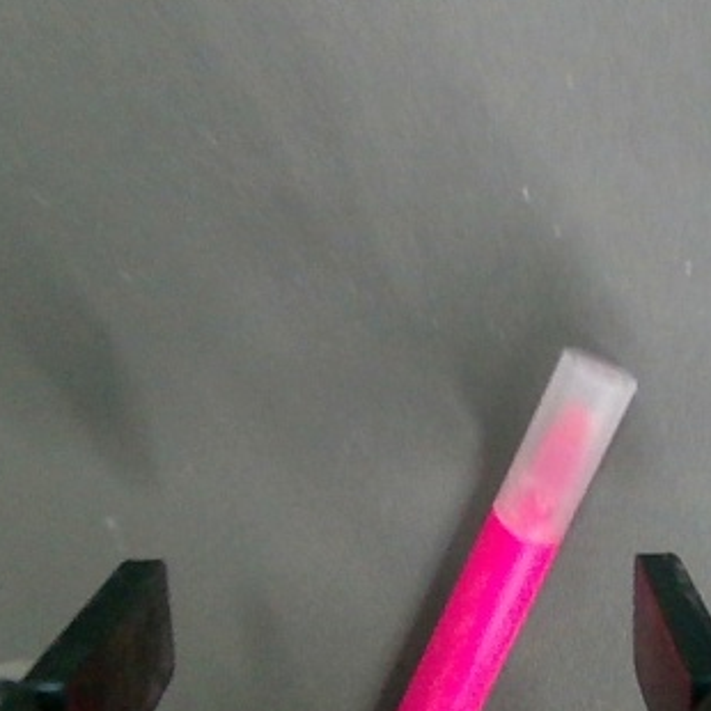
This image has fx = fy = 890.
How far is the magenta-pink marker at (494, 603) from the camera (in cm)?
18.3
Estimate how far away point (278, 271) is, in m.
0.18
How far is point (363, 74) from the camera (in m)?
0.17
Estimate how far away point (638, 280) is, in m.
0.17
